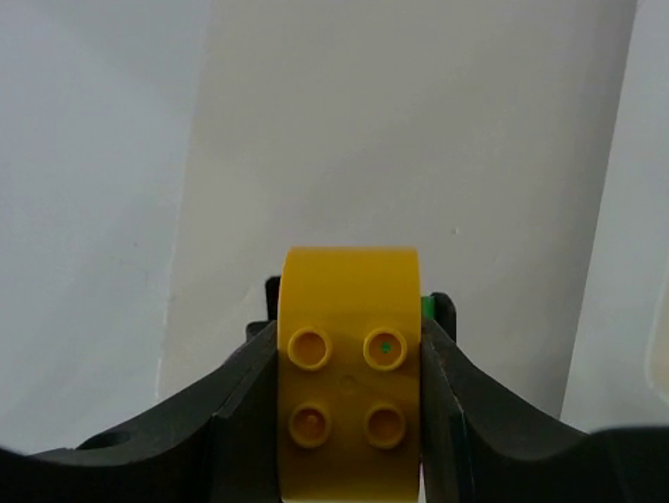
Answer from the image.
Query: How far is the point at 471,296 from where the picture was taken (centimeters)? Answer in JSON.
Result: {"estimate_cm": 75.6}
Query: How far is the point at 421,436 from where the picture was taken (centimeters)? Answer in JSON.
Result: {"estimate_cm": 11.8}
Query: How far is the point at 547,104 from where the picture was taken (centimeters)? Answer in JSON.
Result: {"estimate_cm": 72.3}
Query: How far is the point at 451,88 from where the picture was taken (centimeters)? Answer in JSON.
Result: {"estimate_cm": 73.6}
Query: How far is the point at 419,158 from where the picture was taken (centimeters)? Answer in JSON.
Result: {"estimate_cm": 74.9}
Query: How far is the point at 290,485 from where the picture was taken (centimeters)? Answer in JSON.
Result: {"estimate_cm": 11.9}
